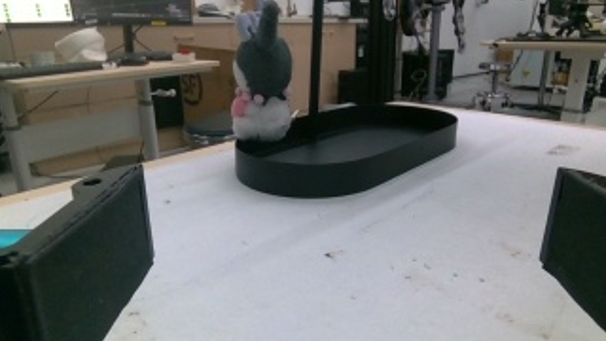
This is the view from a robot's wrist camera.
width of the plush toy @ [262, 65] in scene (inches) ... 2.1
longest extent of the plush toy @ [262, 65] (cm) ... 11.6
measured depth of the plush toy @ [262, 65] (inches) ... 14.4
